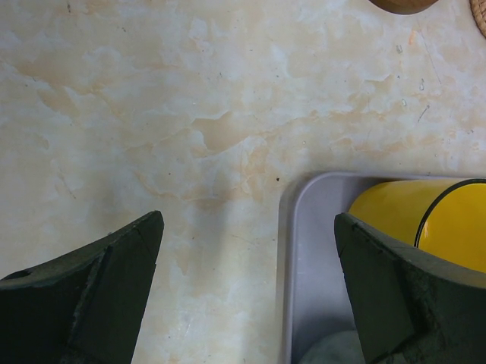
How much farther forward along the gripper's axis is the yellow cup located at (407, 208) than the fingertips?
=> 0.025m
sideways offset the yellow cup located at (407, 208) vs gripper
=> right 0.099m
